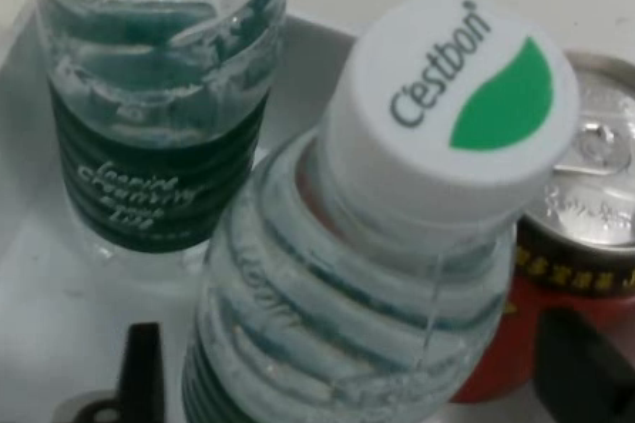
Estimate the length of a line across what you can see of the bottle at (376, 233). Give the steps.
True size ≈ 4.8 cm
Edge pixels: (251, 178), (506, 291)
Apparent size = √((506 − 251)² + (291 − 178)²) = 279 px
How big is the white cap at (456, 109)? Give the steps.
True size ≈ 3.2 cm
Edge pixels: (402, 228), (502, 9)
Apparent size = √((502 − 402)² + (228 − 9)²) = 241 px
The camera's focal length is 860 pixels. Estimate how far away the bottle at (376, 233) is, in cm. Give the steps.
Depth = focal length × true size ÷ apparent size = 860 × 4.8 ÷ 279 = 14.8 cm
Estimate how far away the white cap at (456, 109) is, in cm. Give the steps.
Depth = focal length × true size ÷ apparent size = 860 × 3.2 ÷ 241 = 11.4 cm
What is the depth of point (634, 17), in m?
0.37
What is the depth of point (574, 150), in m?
0.20
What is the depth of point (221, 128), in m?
0.21
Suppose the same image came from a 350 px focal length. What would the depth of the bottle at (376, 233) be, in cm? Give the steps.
Depth = focal length × true size ÷ apparent size = 350 × 4.8 ÷ 279 = 6.0 cm
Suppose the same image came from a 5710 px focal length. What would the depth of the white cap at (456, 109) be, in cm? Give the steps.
Depth = focal length × true size ÷ apparent size = 5710 × 3.2 ÷ 241 = 75.8 cm
